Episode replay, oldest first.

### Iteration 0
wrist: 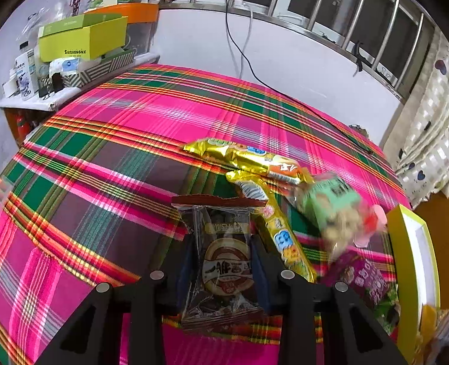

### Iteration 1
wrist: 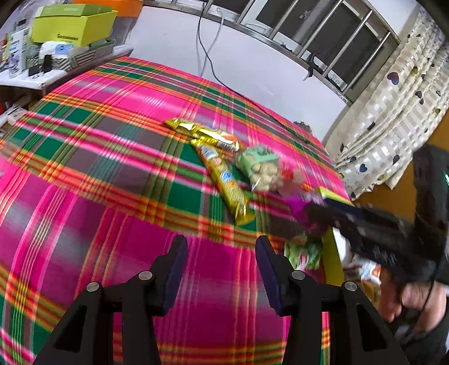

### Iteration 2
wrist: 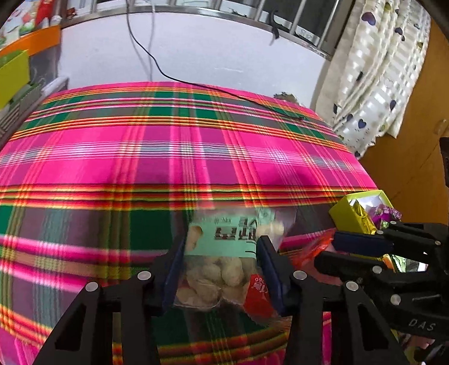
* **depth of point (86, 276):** 10 cm.
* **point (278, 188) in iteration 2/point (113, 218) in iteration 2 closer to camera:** Point (113, 218) in iteration 2.
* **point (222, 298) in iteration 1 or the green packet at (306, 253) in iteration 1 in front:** Point (222, 298) in iteration 1.
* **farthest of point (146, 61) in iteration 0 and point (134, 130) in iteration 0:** Point (146, 61) in iteration 0.
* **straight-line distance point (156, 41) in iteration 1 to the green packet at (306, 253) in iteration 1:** 85 cm.
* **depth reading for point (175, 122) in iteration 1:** 25 cm.
